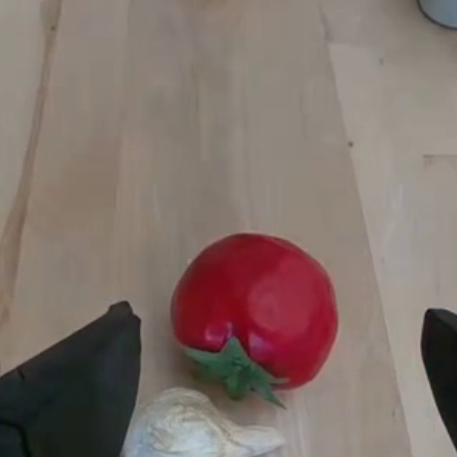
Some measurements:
- the glossy red tomato near (256, 299) width, estimated: 2.6 inches.
- distance from camera to the glossy red tomato near (256, 299): 7.4 inches.
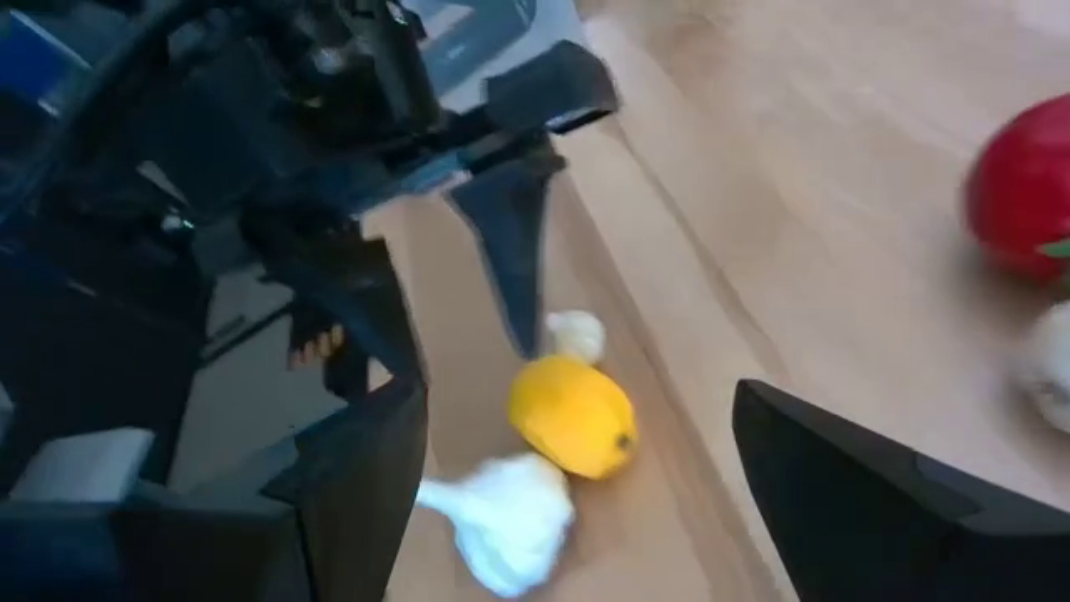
- the lemon near (570, 407) width, estimated: 2.4 inches.
- distance from camera to the lemon near (570, 407): 9.2 inches.
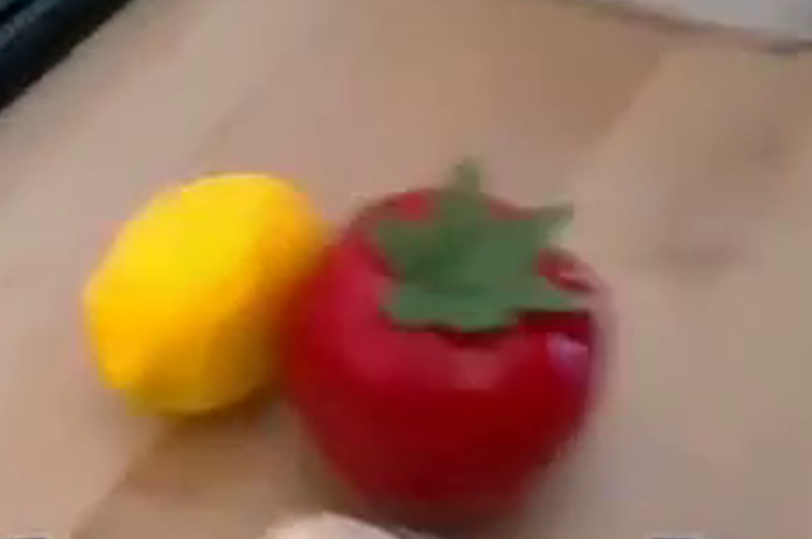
- the yellow lemon near (187, 292) width, estimated: 1.6 inches.
- distance from camera to the yellow lemon near (187, 292): 9.8 inches.
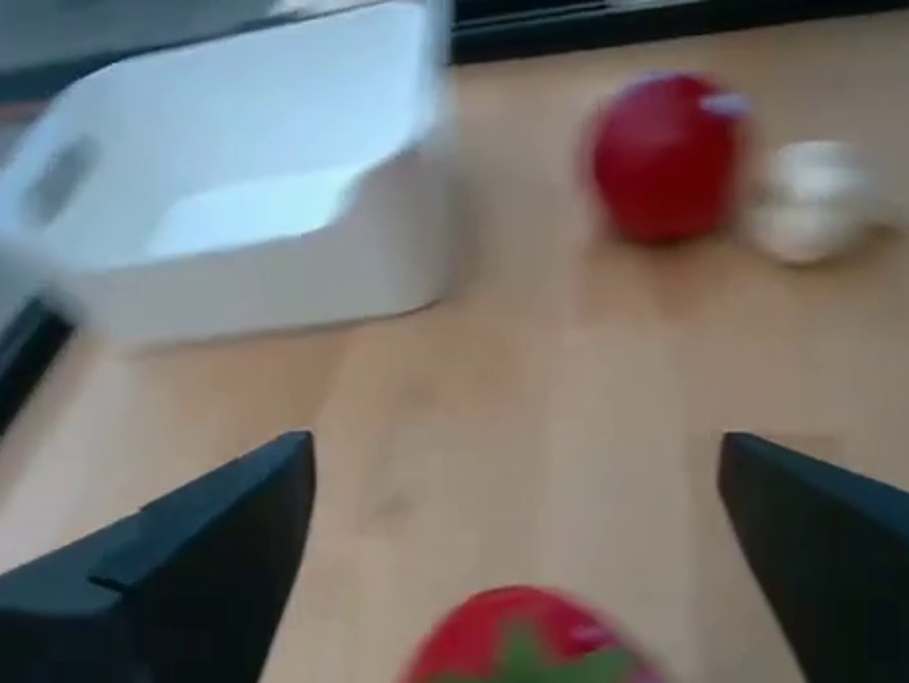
- distance from camera to the red tomato near (666, 130): 9.9 inches.
